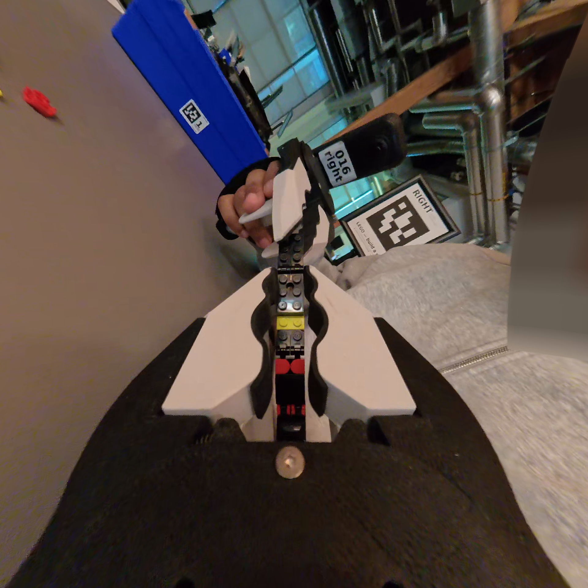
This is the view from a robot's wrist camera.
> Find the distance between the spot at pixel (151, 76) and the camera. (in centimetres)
approx. 38.3 cm
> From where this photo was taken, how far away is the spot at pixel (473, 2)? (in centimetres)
approx. 183.8 cm
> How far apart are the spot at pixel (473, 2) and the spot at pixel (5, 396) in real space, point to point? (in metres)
approx. 3.164 m
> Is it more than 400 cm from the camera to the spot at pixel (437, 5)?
nope
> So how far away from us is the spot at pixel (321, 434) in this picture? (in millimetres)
approx. 218 mm
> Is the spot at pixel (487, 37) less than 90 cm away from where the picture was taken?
nope
